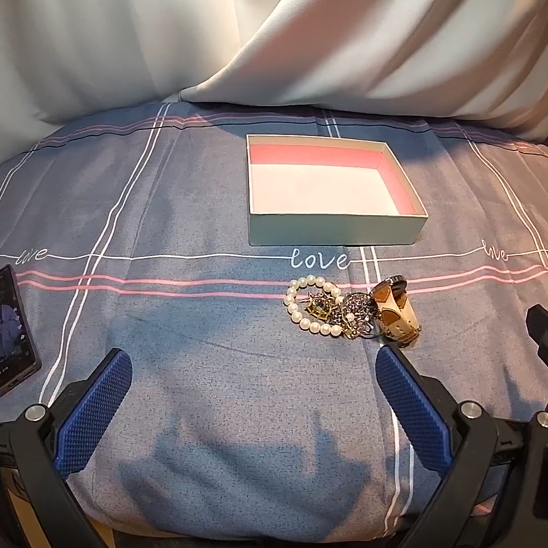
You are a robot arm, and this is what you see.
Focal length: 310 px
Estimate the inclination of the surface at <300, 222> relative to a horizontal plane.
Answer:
89 degrees
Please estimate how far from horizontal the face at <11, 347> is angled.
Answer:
2 degrees
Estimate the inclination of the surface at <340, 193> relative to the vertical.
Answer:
86 degrees
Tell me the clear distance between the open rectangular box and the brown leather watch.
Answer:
3 inches
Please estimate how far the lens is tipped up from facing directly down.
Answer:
36 degrees
